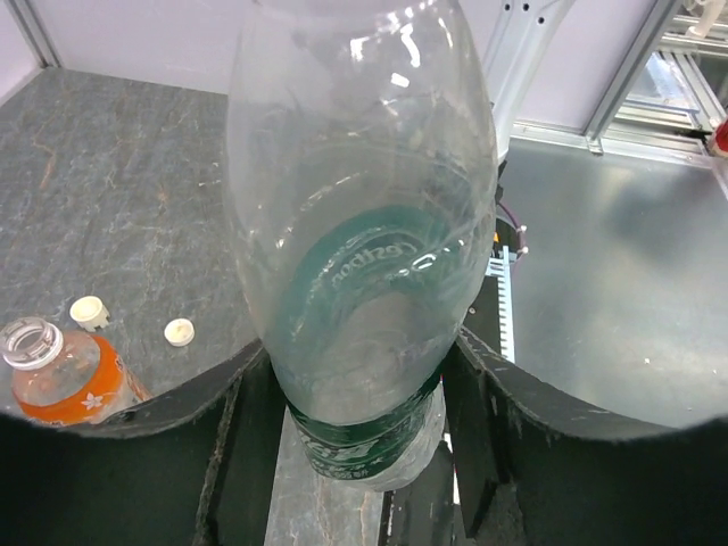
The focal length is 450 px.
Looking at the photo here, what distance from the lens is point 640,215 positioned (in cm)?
69.7

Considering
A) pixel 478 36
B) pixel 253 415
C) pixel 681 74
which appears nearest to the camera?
pixel 253 415

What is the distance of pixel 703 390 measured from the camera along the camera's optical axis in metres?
0.522

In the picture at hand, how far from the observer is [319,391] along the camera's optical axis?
0.109 m

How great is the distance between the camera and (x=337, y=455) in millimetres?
131

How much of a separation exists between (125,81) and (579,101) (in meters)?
0.810

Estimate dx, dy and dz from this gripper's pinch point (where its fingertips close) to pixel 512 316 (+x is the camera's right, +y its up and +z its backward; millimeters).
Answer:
(181, -35, -413)

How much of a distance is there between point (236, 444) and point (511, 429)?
5.3 cm

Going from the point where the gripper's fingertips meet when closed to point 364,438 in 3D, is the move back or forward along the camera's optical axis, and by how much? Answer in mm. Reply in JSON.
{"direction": "back", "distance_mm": 26}

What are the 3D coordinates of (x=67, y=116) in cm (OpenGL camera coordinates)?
(-49.6, 25.9, -72.2)

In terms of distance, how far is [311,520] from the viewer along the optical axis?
16.16 inches

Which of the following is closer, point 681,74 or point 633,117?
point 633,117

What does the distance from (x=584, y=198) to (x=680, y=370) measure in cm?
29.7

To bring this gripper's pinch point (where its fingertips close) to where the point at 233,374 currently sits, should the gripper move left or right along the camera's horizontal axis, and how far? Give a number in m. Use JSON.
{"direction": "left", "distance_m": 0.028}

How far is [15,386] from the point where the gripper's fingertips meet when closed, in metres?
0.264

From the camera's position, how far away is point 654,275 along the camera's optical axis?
2.047 feet

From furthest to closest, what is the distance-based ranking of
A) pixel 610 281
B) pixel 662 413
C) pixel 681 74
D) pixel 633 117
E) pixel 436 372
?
pixel 681 74
pixel 633 117
pixel 610 281
pixel 662 413
pixel 436 372

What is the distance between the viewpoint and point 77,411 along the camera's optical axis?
0.965 ft

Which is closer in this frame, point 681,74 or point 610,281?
point 610,281

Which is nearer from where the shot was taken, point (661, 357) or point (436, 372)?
point (436, 372)

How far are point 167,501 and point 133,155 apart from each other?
29.08 inches

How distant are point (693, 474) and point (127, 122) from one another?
33.61 inches

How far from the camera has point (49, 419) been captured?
0.291 metres

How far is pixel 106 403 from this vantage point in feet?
1.019

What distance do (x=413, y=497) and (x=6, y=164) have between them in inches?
28.41

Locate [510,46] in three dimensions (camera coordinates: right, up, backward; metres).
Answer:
(0.133, 0.217, -0.420)

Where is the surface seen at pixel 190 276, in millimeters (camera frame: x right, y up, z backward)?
(-226, -3, -558)
